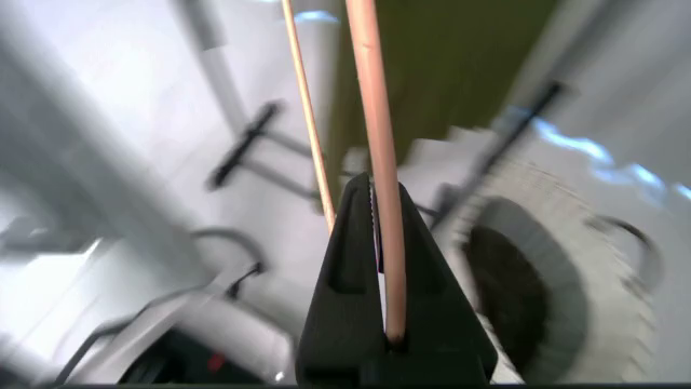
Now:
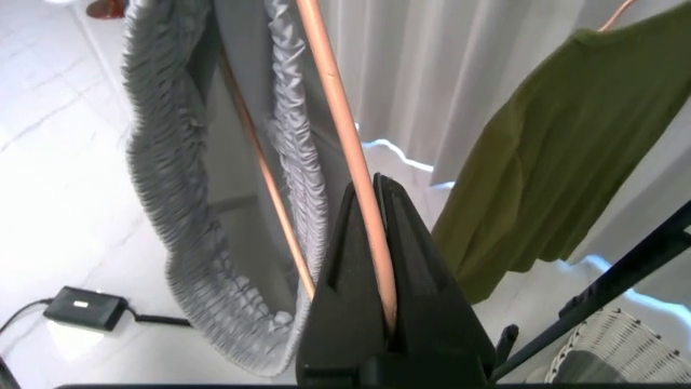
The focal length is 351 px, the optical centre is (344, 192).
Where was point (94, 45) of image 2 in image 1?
out of view
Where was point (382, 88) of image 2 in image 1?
out of view
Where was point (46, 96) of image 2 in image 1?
out of view
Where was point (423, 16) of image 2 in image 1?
out of view
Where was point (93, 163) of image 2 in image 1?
out of view
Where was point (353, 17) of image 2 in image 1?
out of view
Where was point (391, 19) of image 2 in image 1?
out of view
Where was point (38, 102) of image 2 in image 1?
out of view
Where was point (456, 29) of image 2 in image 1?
out of view
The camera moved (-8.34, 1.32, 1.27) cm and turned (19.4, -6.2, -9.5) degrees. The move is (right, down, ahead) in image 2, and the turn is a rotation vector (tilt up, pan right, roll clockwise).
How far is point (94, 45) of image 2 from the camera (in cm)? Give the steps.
Match in image 1: out of view, so can't triangulate
Estimated depth ≈ 223.9 cm
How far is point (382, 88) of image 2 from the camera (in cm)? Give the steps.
Match in image 1: out of view, so can't triangulate
Estimated depth ≈ 149.0 cm
